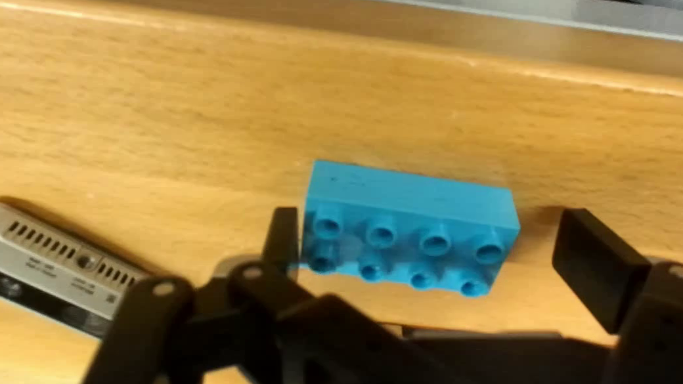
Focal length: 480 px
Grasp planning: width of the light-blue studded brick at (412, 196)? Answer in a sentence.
A grasp on the light-blue studded brick at (412, 196) requires a jaw opening of about 1.4 inches.
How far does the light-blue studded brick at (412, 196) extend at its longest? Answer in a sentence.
The object referred to as the light-blue studded brick at (412, 196) is roughly 2.5 inches long.
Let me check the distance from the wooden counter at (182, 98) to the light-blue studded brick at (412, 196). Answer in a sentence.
The wooden counter at (182, 98) and the light-blue studded brick at (412, 196) are 3.0 inches apart.
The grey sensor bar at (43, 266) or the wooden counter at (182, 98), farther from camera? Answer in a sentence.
Between the grey sensor bar at (43, 266) and the wooden counter at (182, 98), the greater distance from the camera belongs to the grey sensor bar.
